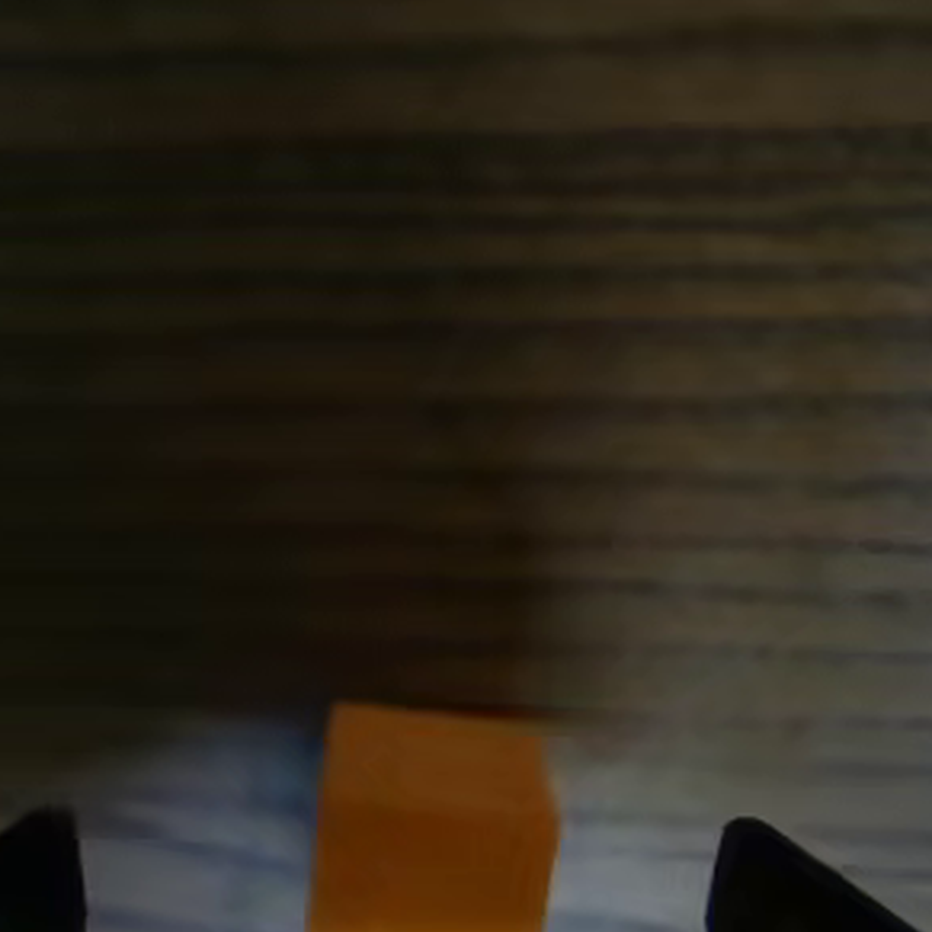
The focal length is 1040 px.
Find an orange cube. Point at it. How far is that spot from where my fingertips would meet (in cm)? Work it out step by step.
Where the fingertips would meet: at (386, 880), depth ≈ 9.6 cm
Orange cube: at (430, 882), depth ≈ 10.8 cm
Forward = object depth - fingertip depth = 10.8 - 9.6 = 1.2 cm
Right of the fingertips ≈ 0.5 cm
Down from the fingertips ≈ 0.5 cm
Distance = sqrt(forward^2 + right^2 + down^2) = sqrt(1.2^2 + 0.5^2 + 0.5^2) = 1.4 cm
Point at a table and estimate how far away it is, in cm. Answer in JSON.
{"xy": [408, 302], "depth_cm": 12.6}
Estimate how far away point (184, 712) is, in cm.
13.4
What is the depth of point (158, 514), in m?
0.130
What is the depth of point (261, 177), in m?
0.124
